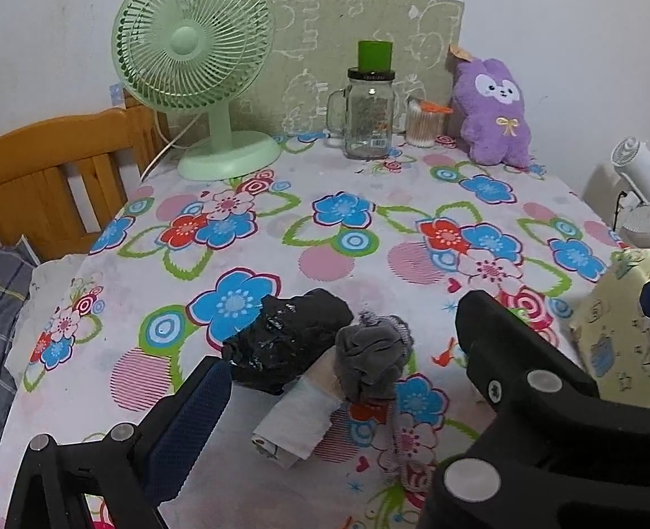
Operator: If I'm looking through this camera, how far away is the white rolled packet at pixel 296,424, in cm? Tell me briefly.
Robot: Along the camera's viewing axis, the white rolled packet at pixel 296,424 is 18.4 cm out.
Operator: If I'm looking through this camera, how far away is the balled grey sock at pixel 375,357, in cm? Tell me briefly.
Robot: Along the camera's viewing axis, the balled grey sock at pixel 375,357 is 19.4 cm out.
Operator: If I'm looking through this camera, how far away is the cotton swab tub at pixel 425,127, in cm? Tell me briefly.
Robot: Along the camera's viewing axis, the cotton swab tub at pixel 425,127 is 54.2 cm out.
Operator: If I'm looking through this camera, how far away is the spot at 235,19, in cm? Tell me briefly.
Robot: Along the camera's viewing axis, the spot at 235,19 is 31.6 cm out.
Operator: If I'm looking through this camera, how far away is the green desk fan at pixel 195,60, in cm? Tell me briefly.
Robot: Along the camera's viewing axis, the green desk fan at pixel 195,60 is 33.4 cm out.
